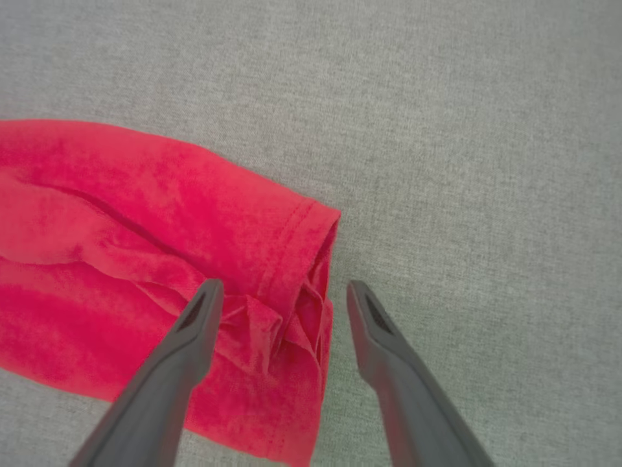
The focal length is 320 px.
From this vantage point, how far off is the crumpled red hem at <313, 259>? (Unit: m) Roughly is fine.

0.13

Which of these is closer to the viewer: the point at <73, 161> or the point at <282, 119>?

point at <73, 161>

Order the point at <569, 445> and the point at <86, 19> by distance to the camera: which is closest?

point at <569, 445>

